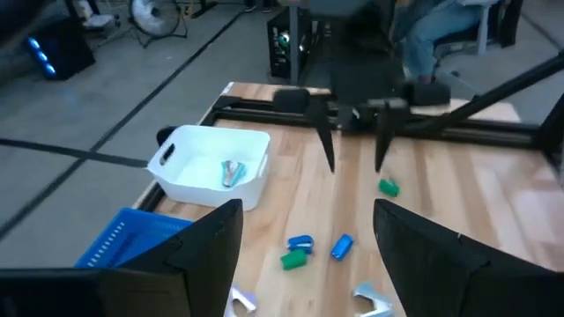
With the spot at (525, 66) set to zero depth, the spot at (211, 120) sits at -2.0 meters.
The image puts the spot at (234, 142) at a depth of 0.6 meters.
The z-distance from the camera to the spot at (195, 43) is 3.5 meters.
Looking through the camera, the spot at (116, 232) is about 0.4 meters away.
